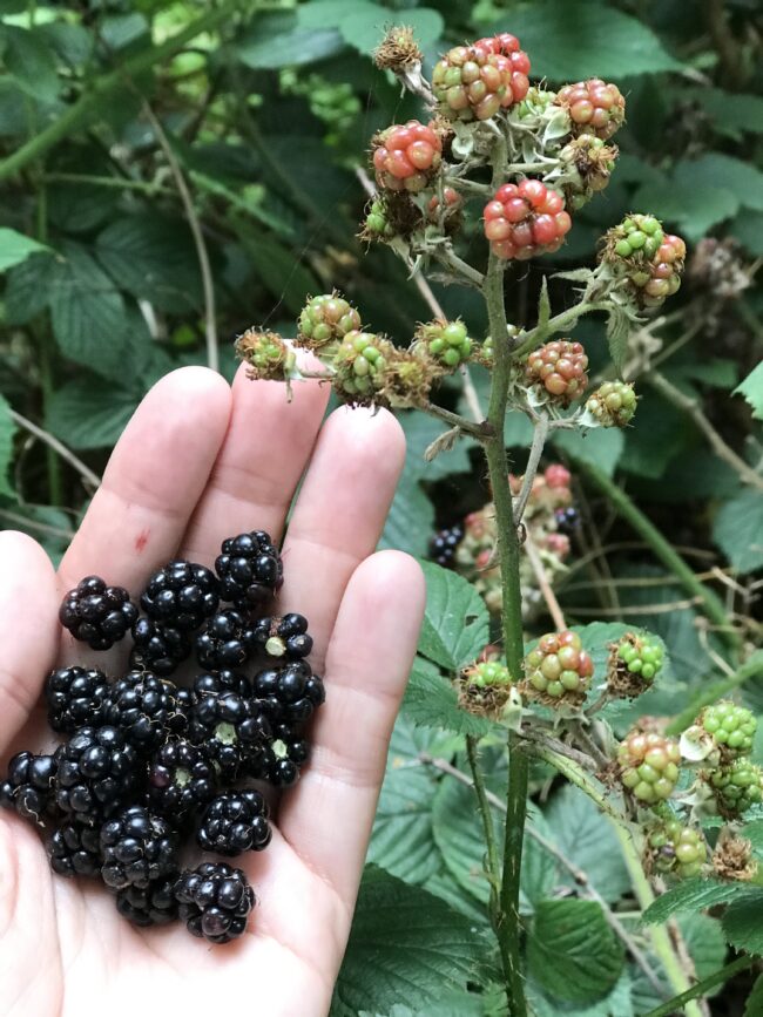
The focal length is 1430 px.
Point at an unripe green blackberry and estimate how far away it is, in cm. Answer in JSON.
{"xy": [360, 366], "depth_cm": 25.7}
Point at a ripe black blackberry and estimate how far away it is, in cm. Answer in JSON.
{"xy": [95, 773], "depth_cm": 31.2}
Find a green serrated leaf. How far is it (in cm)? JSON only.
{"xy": [405, 812], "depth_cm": 37.4}
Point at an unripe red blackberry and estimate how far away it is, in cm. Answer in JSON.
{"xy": [480, 78], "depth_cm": 25.2}
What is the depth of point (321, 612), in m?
0.340
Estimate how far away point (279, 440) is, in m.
0.337
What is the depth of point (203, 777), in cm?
31.8
